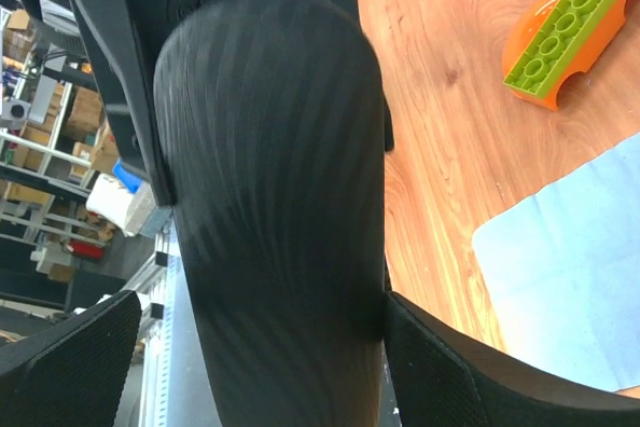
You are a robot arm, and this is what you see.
Prompt: The gripper needs to line up with the green brick; what side-to-side move does that take in inches? Return JSON. Count right as positive.
Response: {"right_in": 7.6}

Prompt: Please find the distance between the light-blue cloth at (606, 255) and the gripper's fingertips. [inches] Return JSON.
Response: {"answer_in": 9.4}

Prompt: How far ahead along the tool axis is the green brick from the TCP in inches? Return JSON.
Response: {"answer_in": 8.5}

